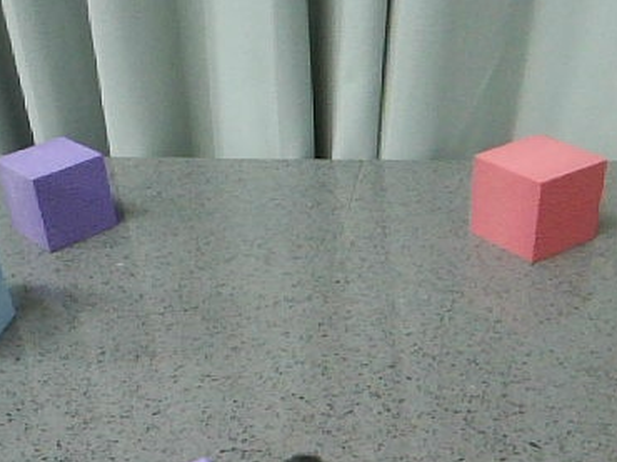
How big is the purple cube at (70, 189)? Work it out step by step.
Physical size ~ 8.3 cm
Opposite edges: (8, 210), (108, 177)
Size in the image = sqrt((108 - 8)**2 + (210 - 177)**2) = 105 px
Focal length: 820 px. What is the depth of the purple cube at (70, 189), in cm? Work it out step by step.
Distance = focal length * physical size / size in the image = 820 * 8.3 / 105 = 64.8 cm
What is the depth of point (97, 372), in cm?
48.4
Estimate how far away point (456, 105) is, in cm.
70.9
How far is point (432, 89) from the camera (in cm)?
69.3
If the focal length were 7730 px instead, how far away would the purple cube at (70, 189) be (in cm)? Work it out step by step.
Distance = focal length * physical size / size in the image = 7730 * 8.3 / 105 = 611.0 cm
